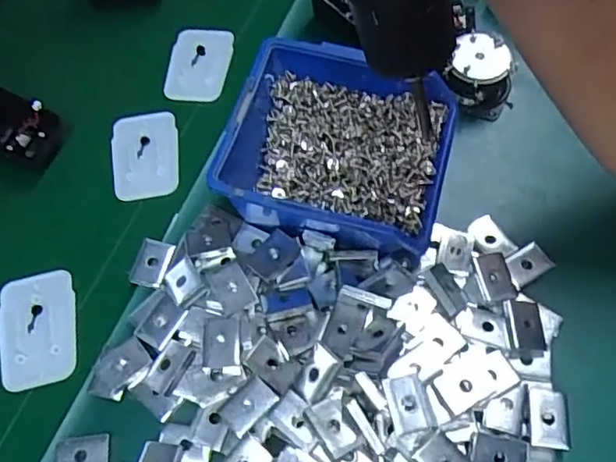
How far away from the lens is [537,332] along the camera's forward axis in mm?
311

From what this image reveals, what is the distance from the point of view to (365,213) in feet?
1.048

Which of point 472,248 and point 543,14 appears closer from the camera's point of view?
point 543,14

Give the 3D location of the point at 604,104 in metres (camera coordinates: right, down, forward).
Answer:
(0.127, -0.054, 0.248)

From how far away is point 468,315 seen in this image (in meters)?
0.323

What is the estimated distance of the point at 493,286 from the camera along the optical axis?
0.326m

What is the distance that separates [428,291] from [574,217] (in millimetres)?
111

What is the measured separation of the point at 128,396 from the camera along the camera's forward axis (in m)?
0.313

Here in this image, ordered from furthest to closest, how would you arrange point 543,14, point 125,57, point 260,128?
1. point 125,57
2. point 260,128
3. point 543,14

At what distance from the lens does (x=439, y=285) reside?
32.1 centimetres

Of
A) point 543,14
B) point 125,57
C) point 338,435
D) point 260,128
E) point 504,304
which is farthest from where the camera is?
point 125,57

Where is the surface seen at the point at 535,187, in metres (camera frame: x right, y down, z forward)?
(0.145, -0.028, 0.370)

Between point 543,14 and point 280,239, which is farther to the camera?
point 280,239

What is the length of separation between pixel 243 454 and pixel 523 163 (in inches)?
9.89

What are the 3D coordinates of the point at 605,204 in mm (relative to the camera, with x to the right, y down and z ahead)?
(185, -16, 359)

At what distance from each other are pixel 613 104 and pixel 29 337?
33.0 cm

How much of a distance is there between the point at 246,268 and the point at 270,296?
0.021 meters

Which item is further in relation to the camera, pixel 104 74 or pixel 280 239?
pixel 104 74

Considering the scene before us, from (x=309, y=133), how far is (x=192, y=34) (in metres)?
0.154

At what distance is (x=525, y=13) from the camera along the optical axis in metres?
0.214

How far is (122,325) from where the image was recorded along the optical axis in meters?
0.331

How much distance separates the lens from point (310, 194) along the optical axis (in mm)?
334

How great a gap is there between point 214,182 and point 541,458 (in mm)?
215
